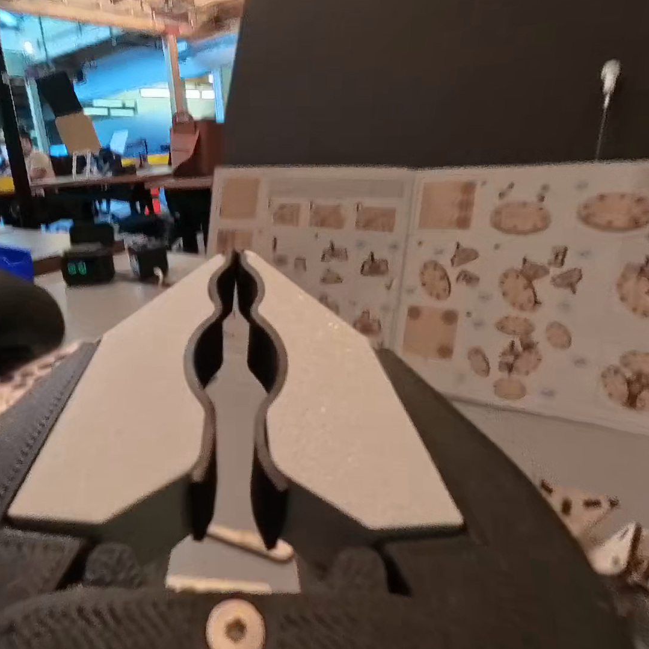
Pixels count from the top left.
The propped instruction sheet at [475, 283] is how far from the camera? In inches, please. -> Maybe 15 in.
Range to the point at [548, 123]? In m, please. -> Roughly 0.38 m.
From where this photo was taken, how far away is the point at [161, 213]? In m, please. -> 3.03 m or so.
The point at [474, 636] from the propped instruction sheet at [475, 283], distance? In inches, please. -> It's about 13 in.
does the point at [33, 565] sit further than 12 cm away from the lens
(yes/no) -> no
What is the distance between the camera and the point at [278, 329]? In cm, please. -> Roughly 10 cm from the viewpoint.
